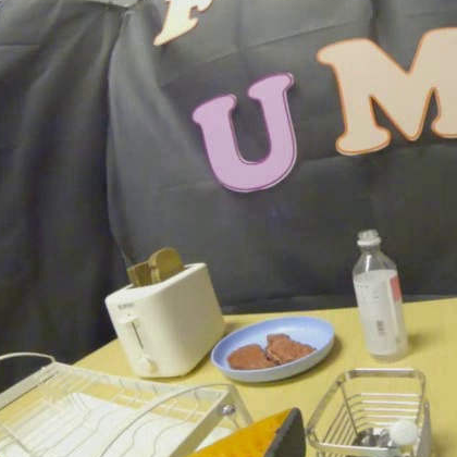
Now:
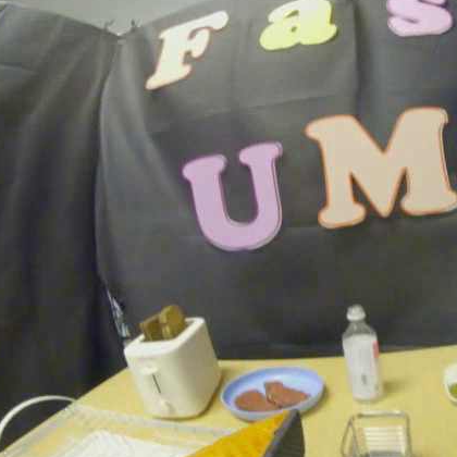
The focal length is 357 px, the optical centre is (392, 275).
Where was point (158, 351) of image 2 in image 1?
[140, 296]
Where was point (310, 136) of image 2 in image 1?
[323, 61]
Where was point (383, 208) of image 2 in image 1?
[411, 131]
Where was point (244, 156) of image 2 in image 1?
[254, 91]
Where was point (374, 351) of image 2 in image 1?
[394, 291]
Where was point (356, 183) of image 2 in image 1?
[377, 106]
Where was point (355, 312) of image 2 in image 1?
[367, 237]
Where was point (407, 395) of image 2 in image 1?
[438, 351]
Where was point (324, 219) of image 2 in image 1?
[343, 146]
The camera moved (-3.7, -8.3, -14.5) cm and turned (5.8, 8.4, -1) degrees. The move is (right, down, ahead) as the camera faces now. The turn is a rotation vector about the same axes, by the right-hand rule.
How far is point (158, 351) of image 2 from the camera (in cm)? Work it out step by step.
Match in image 1: (140, 296)
Lens distortion: too large to triangulate
Depth by eye ~ 53.7 cm
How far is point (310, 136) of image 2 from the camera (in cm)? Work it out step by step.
Match in image 1: (323, 61)
Lens distortion: too large to triangulate
Depth by eye ~ 87.3 cm
